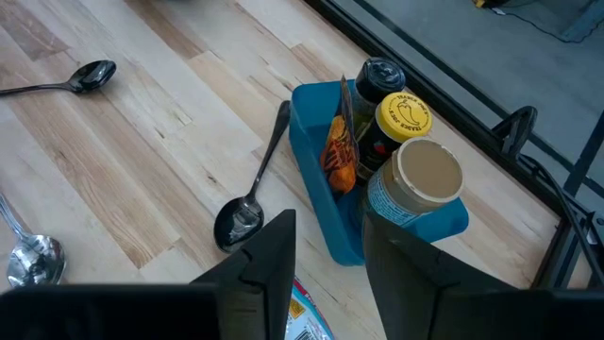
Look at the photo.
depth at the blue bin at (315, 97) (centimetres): 33.4
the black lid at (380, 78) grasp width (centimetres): 4.8
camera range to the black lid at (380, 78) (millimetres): 289
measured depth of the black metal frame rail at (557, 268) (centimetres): 34.4
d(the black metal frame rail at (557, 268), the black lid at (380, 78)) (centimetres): 29.6
